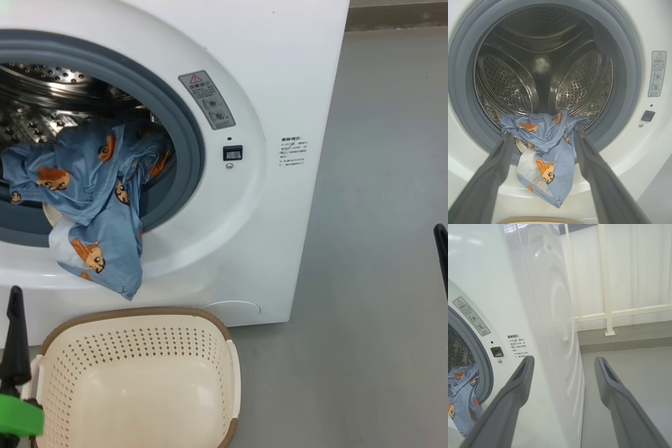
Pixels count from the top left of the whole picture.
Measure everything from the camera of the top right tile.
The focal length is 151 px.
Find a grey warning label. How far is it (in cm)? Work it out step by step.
Pixel: (656, 73)
Opposite edges: (655, 96), (659, 50)
Apparent size = sqrt((659 - 655)^2 + (96 - 50)^2) = 46 px
Actual size: about 8.1 cm
Depth = focal length * actual size / apparent size = 151 * 8.1 / 46 = 26.6 cm
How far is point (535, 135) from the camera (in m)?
0.337
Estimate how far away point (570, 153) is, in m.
0.316
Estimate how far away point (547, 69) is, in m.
0.542
